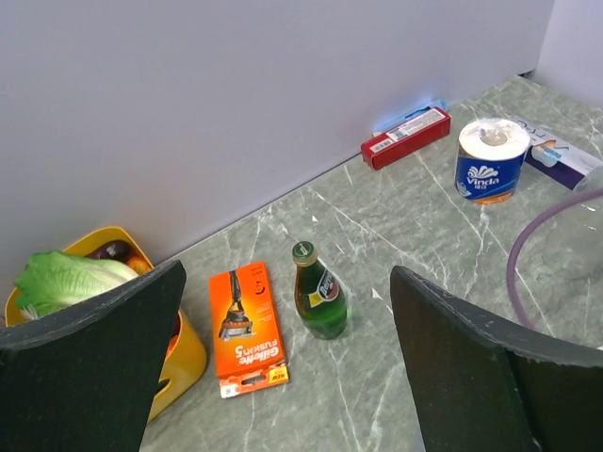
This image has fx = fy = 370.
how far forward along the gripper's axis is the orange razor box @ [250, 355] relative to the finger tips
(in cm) Around 11.4 centimeters.
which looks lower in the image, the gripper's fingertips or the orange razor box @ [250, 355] The orange razor box @ [250, 355].
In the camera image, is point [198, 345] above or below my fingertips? Below.
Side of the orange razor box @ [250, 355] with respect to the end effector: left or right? Left.
